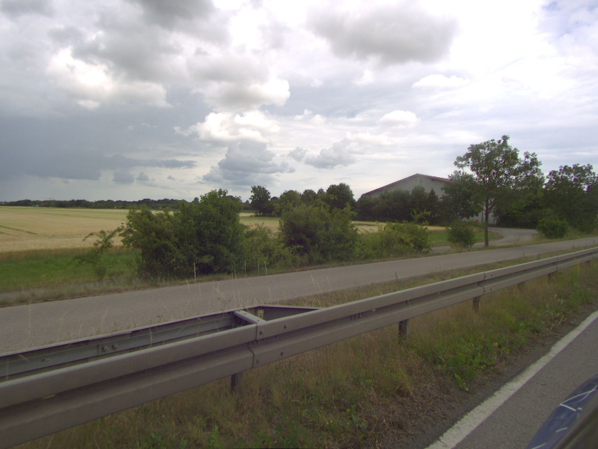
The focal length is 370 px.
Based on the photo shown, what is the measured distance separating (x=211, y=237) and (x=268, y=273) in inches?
72.9

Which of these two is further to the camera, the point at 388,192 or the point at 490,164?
the point at 388,192

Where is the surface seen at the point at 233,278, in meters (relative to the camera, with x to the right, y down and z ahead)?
(-1.61, 1.27, 8.96)

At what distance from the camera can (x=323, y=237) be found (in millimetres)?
12765

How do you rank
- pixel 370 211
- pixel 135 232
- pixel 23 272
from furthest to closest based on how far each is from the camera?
pixel 370 211 → pixel 23 272 → pixel 135 232

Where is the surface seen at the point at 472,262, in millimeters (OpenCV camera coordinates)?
(6061, 1286, 13466)

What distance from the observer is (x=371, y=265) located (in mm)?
12329

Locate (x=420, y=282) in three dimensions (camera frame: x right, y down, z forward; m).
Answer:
(2.84, 1.32, 8.96)

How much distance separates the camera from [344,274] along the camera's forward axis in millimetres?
9967

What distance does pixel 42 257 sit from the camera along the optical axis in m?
17.0

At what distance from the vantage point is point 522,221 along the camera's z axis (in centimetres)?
6617

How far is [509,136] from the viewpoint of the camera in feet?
76.0

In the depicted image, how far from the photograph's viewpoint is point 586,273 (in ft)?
30.4

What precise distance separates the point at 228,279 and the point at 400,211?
6209 cm

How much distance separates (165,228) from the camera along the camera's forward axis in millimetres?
9260

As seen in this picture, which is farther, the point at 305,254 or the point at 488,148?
the point at 488,148

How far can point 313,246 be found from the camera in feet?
42.7

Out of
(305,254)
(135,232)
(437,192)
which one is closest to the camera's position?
(135,232)

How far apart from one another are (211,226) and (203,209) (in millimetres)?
754

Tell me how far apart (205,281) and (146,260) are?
2187 mm

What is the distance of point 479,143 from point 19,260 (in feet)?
85.6

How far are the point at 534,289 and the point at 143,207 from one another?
9021 mm

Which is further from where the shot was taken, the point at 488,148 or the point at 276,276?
the point at 488,148
